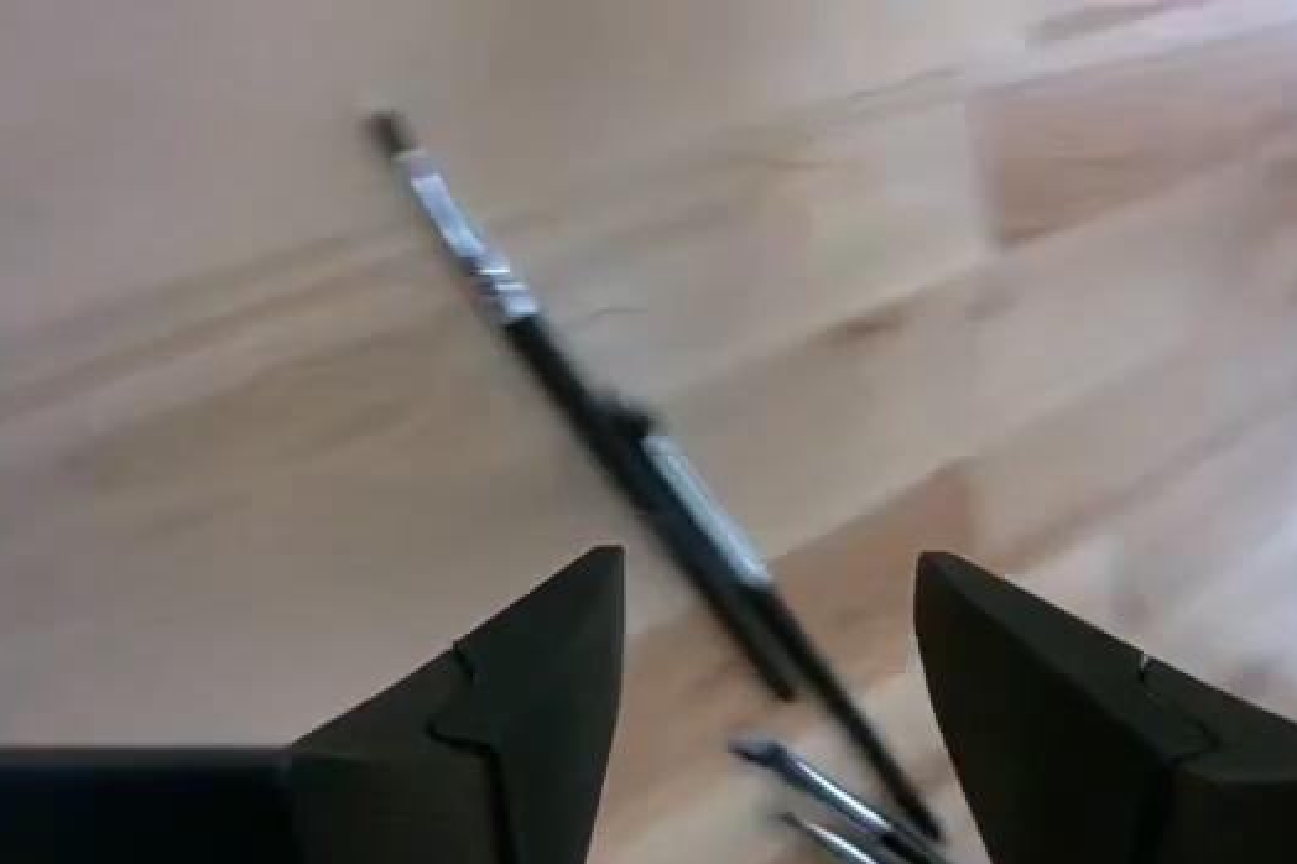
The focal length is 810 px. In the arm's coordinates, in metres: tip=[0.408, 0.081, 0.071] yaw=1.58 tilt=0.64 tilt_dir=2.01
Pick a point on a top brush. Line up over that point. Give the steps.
Top brush: pixel (602, 427)
Spot straight below the gripper: (591, 530)
Offset right in the image ≈ 0.002 m
Offset up in the image ≈ 0.019 m
Image right, in the arm's axes = (cos(yaw), sin(yaw)) = (cos(1.58), sin(1.58)) = (-0.009, 1.000)
Image up, in the arm's axes = (-sin(yaw), cos(yaw)) = (-1.000, -0.009)
Move = offset right × image right + offset up × image up = 0.002 × (-0.009, 1.000) + 0.019 × (-1.000, -0.009) = (-0.019, 0.002) m
Goal = tip + move = (0.408, 0.081) + (-0.019, 0.002) = (0.389, 0.083) m
Length of the move = √((-0.019)² + 0.002²) = 0.019 m
Lined up before moving (within 0.02 m)? 0.019 < 0.02, so yes
